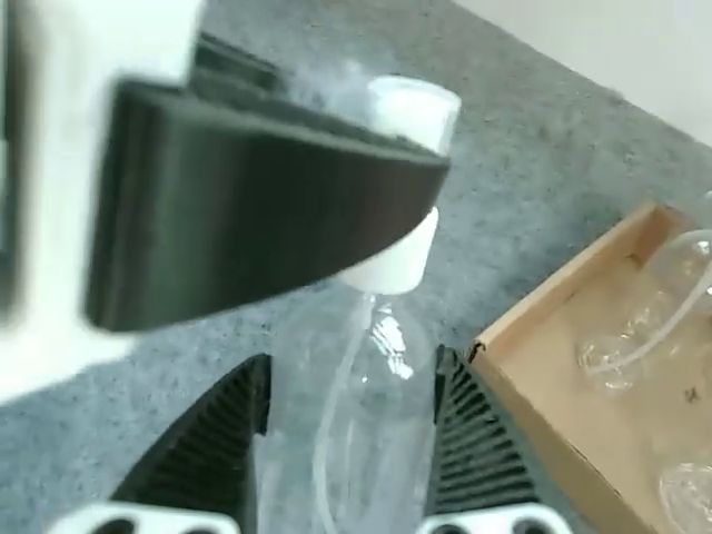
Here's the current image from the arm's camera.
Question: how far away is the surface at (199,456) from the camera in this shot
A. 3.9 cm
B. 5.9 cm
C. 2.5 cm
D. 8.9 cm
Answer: D.

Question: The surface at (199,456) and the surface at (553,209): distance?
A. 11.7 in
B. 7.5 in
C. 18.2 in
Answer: A.

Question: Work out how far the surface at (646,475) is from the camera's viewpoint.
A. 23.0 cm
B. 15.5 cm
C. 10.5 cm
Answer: A.

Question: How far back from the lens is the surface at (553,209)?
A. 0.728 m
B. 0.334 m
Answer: B.

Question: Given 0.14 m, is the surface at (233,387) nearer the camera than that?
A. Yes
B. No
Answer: A.

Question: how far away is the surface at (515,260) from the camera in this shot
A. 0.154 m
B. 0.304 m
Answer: B.

